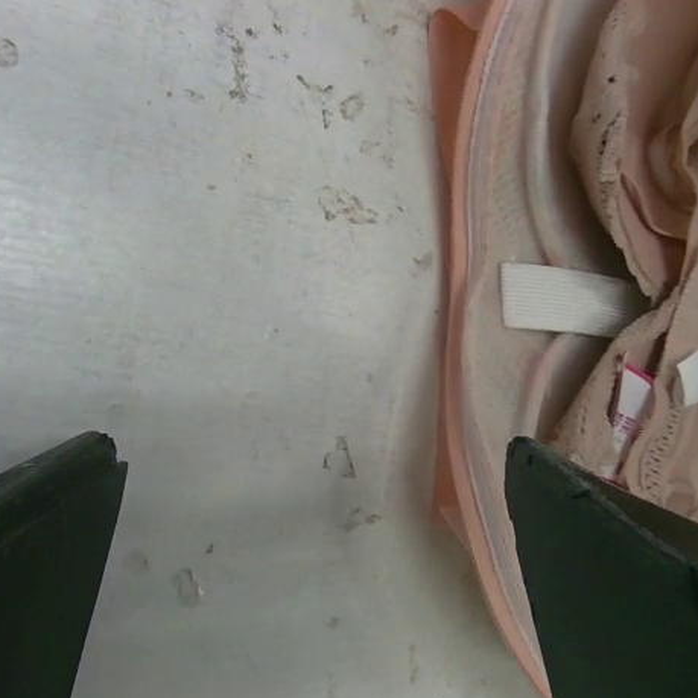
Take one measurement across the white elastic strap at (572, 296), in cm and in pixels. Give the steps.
Real span ~ 2.2 cm
Opposite edges: (570, 332), (575, 270)
Span in the image = sqrt((575 - 570)**2 + (332 - 270)**2) = 62 px
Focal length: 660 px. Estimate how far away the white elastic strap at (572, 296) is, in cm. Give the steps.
Distance from the camera = focal length * real span / span in the image = 660 * 2.2 / 62 = 23.4 cm
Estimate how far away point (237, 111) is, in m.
0.19
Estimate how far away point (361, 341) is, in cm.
21.2
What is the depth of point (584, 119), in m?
0.20
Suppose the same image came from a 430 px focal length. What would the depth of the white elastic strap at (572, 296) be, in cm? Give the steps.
Distance from the camera = focal length * real span / span in the image = 430 * 2.2 / 62 = 15.3 cm
